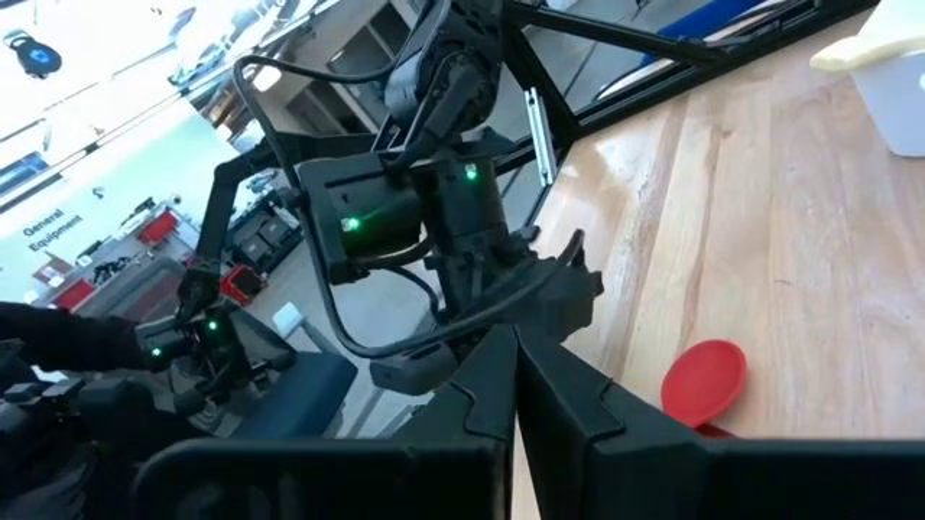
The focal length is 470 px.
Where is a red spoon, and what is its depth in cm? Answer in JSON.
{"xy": [704, 377], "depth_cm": 28.4}
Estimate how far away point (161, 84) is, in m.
4.552
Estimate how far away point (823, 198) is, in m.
0.344
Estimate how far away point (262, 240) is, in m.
5.493
